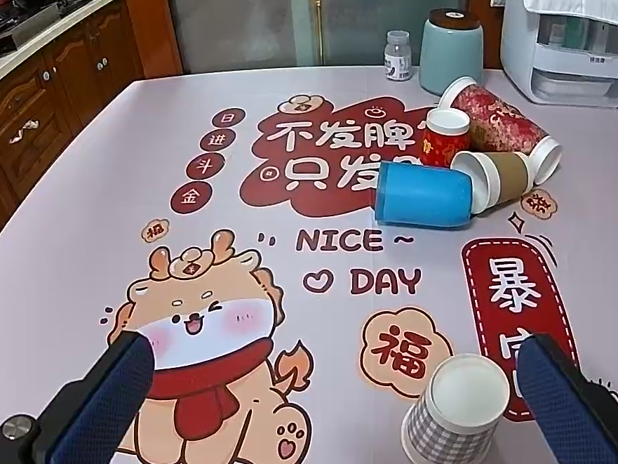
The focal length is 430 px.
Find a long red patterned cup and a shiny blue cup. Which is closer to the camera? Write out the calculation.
Long red patterned cup: at (498, 126), depth ≈ 51.6 cm
Shiny blue cup: at (412, 196), depth ≈ 44.2 cm
Comparison: 44.2 < 51.6
Answer: shiny blue cup
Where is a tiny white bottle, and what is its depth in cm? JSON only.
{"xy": [396, 56], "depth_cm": 73.1}
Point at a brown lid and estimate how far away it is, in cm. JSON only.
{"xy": [447, 18], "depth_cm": 64.2}
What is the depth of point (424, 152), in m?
0.528
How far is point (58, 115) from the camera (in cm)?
150.3
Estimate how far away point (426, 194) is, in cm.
44.1
